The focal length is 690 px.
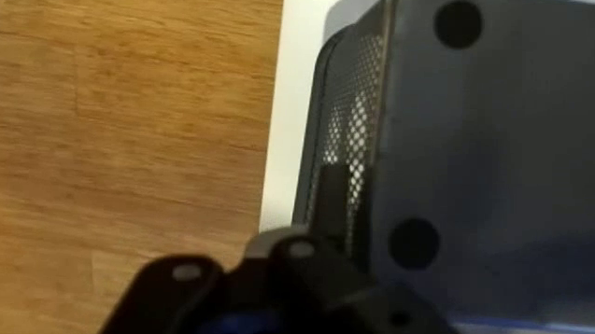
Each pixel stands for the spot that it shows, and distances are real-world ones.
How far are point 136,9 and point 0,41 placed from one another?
247mm

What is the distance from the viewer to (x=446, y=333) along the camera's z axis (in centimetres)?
9.0

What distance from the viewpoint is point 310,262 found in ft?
0.386

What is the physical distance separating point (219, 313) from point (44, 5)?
45.64 inches

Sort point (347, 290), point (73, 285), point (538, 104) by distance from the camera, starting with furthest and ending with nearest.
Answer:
point (73, 285) → point (538, 104) → point (347, 290)

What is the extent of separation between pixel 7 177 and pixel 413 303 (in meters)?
1.365

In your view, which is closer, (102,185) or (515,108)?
(515,108)

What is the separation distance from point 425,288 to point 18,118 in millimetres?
1259

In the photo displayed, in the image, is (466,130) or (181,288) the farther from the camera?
(466,130)

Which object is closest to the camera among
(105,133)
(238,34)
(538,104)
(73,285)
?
(538,104)

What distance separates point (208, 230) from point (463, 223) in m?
1.237

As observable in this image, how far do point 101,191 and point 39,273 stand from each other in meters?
0.259

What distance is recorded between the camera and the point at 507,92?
0.132 metres

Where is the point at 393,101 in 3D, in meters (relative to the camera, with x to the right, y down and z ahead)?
(0.019, -0.013, 0.133)

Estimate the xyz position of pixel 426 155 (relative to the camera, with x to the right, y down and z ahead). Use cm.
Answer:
(2.5, -0.2, 13.3)

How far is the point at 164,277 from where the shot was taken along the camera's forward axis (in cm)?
11.5

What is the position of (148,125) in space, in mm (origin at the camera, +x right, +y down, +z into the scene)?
(-261, -75, 1249)

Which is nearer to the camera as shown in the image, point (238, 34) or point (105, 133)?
point (238, 34)

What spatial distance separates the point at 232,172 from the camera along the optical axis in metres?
1.276

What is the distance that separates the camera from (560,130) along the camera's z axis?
5.15 inches

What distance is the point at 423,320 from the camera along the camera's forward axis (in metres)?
0.093

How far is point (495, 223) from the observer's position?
5.19 inches

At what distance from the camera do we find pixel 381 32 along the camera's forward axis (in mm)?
138
